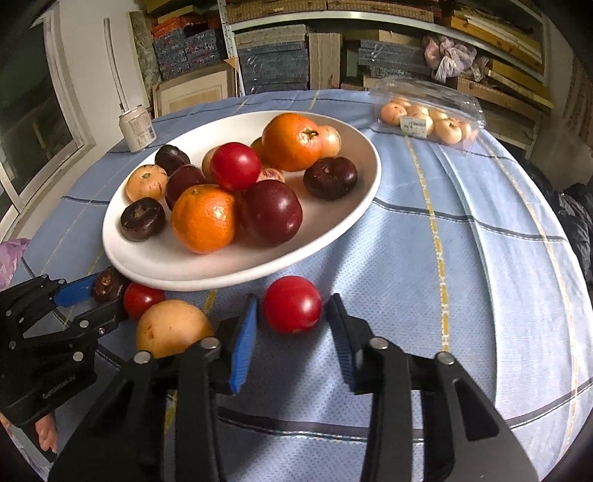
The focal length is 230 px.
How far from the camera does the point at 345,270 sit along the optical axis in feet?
0.466

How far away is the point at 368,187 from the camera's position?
14.3cm

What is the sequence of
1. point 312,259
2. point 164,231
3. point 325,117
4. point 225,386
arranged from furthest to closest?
point 325,117 > point 164,231 > point 312,259 > point 225,386

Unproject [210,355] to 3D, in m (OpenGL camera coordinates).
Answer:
(-0.030, -0.040, -0.070)

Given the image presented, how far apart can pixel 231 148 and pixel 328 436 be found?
0.167m

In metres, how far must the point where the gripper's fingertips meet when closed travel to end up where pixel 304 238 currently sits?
0.043

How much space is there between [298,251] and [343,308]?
0.035m

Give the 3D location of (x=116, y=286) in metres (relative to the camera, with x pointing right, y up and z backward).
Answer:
(-0.129, -0.031, -0.127)

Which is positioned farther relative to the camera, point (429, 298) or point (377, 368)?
point (429, 298)

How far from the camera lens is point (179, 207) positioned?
0.128 metres

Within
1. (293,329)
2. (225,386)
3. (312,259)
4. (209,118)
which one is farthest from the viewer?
(209,118)

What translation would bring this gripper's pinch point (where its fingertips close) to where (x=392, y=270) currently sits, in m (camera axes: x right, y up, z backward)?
(0.064, 0.019, -0.010)

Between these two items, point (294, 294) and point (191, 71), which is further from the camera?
point (191, 71)

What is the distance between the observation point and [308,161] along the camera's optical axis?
160 millimetres

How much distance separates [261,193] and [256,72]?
4.306 feet

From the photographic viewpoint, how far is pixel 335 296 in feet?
0.380

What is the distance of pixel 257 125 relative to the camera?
0.866ft

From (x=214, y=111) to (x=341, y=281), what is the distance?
1.593ft

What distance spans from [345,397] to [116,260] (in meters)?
0.162

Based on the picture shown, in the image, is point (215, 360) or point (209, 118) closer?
point (215, 360)

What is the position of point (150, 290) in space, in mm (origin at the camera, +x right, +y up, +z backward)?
(-90, -29, -121)

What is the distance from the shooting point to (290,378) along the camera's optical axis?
0.342 ft

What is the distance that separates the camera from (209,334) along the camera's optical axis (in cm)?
10.6

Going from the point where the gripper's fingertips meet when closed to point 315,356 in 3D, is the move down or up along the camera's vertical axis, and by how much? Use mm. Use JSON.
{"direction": "down", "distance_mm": 23}

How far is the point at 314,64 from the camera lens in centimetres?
93.9

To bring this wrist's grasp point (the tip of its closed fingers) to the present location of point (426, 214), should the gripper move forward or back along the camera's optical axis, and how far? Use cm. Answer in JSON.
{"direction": "forward", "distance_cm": 3.9}

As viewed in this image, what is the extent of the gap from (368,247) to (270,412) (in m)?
0.121
